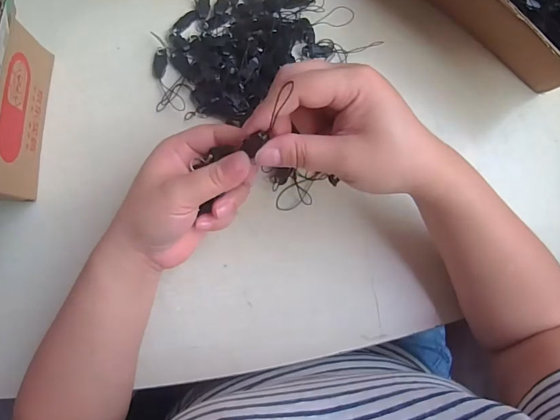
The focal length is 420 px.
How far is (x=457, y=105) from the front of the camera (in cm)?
35.7

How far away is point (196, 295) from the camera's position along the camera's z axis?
341mm

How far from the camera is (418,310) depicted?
1.133ft

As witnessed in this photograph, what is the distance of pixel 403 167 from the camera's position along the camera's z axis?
237mm

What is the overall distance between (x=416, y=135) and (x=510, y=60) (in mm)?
215

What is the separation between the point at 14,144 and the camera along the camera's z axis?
0.951ft

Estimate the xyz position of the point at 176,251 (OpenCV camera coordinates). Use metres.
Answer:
(-0.074, 0.030, 0.292)

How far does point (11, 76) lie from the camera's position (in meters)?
0.274

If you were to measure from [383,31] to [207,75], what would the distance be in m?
0.167

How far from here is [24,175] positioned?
31.2 cm

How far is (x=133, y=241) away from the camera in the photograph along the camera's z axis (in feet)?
0.856

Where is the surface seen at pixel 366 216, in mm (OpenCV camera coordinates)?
(74, 6, 352)

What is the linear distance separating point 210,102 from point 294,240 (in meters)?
0.136

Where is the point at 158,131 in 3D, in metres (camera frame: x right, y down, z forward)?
(-0.105, -0.069, 0.348)

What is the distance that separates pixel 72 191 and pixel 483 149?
0.380 metres

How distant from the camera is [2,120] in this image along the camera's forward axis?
26.8 cm

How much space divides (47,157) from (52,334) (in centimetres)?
16.8

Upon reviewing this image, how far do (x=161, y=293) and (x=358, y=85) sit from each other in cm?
23.2
